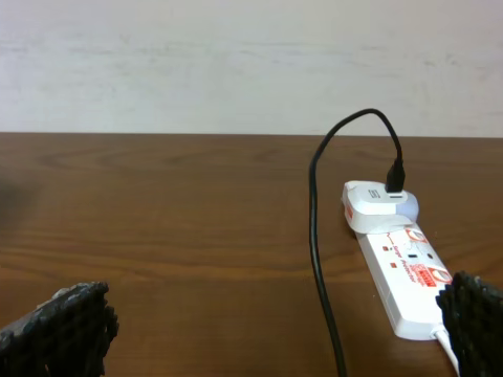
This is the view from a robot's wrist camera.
1. Figure out whether the white adapter located at x=410, y=273 lies left or right of the hand. Tell me briefly.
Pretty sure it's right.
2. if the hand moves 10 in straight ahead, does it still fall short of the white adapter located at x=410, y=273
(yes/no)
No
